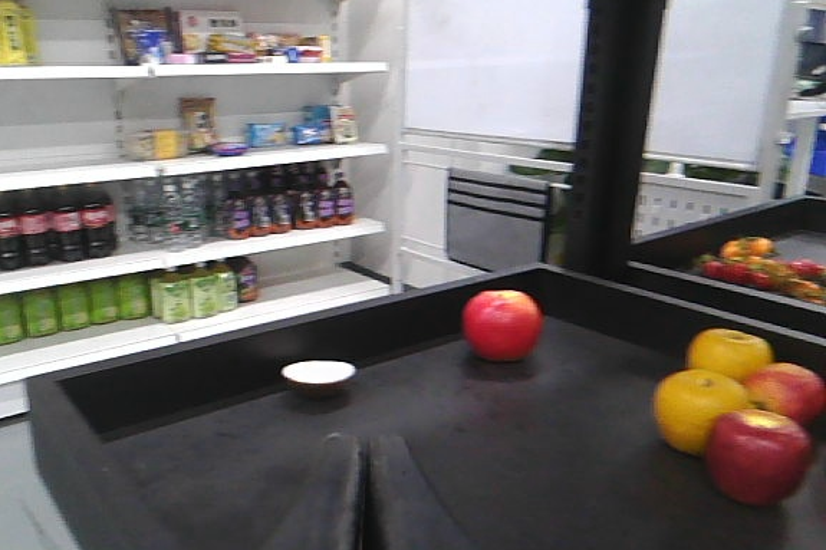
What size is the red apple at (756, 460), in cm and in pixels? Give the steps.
Actual size ≈ 8.1 cm
Endpoints: (742, 503), (772, 413)
Apparent size = √((772 − 742)² + (503 − 413)²) = 95 px
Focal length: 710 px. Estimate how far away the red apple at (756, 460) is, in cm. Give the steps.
Distance from the camera = focal length × actual size ÷ apparent size = 710 × 8.1 ÷ 95 = 60.5 cm
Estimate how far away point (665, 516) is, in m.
0.595
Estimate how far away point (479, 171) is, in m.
2.150
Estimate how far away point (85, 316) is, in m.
2.490
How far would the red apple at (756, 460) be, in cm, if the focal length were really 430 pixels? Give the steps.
Distance from the camera = focal length × actual size ÷ apparent size = 430 × 8.1 ÷ 95 = 36.7 cm
